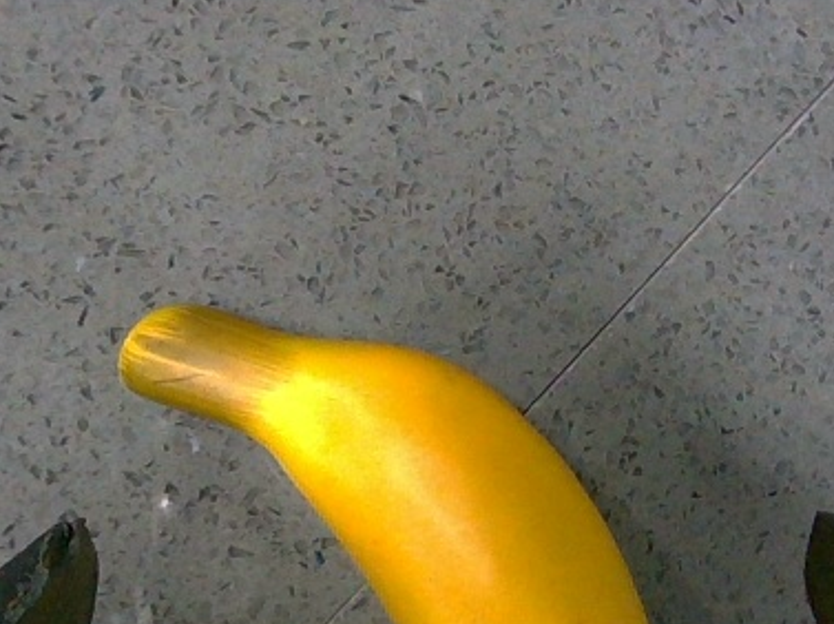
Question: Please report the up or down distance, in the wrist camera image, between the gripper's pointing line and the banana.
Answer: Down: 2.3 centimetres

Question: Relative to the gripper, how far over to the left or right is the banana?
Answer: Right: 1.1 centimetres

